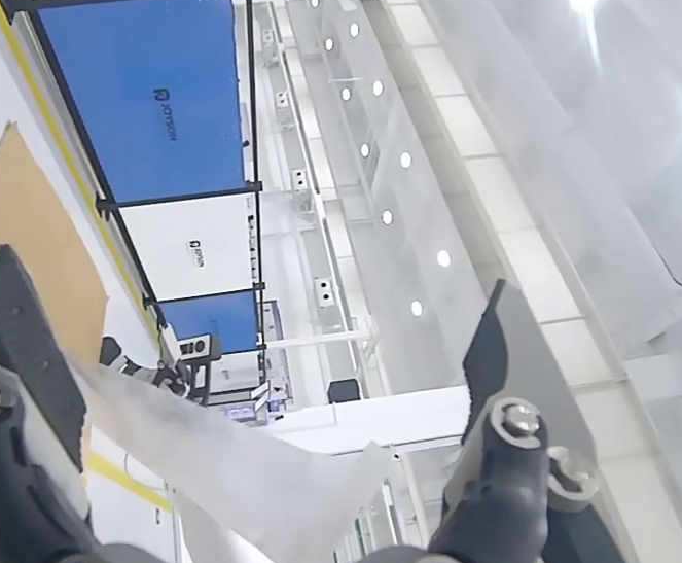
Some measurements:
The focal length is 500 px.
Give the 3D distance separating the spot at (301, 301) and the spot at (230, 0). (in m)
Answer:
5.168 m
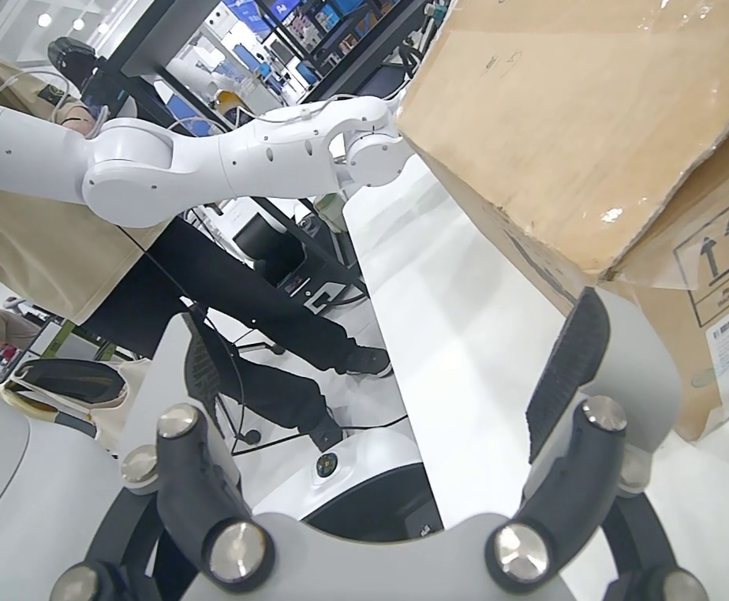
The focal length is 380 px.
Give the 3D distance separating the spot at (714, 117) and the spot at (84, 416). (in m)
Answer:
1.656 m
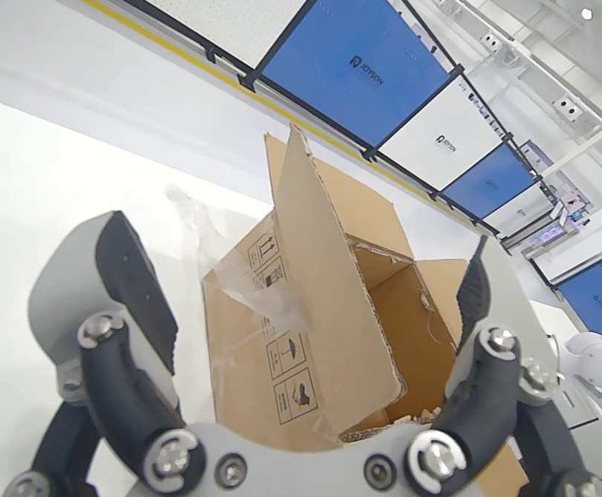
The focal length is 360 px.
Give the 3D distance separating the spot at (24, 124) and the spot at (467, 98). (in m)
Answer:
3.560 m
